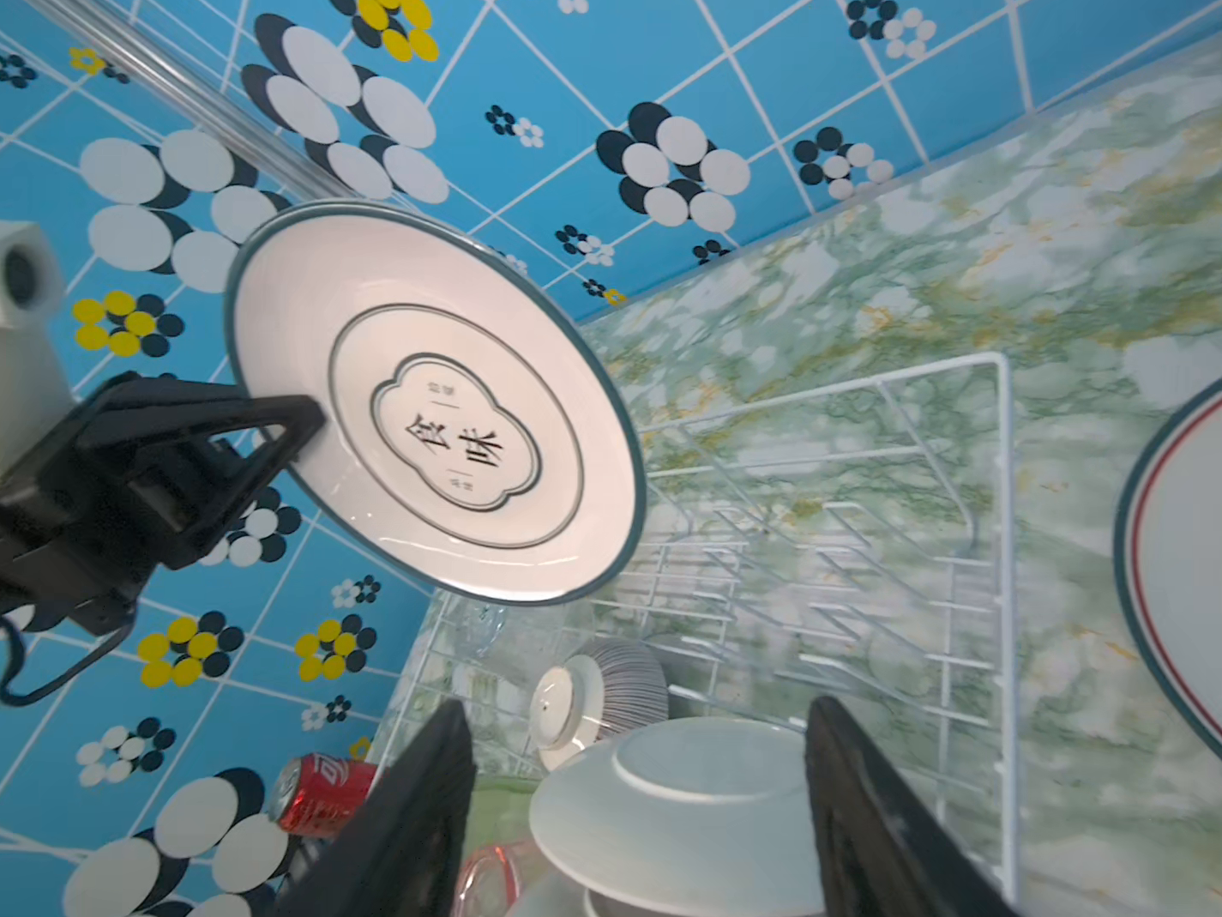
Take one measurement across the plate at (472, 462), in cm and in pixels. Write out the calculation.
Real size ~ 17.8 cm
Opposite edges: (250, 237), (618, 569)
Size in the image = sqrt((618 - 250)**2 + (569 - 237)**2) = 496 px
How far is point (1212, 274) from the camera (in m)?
0.31
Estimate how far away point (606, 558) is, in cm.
22.9
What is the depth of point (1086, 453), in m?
0.31
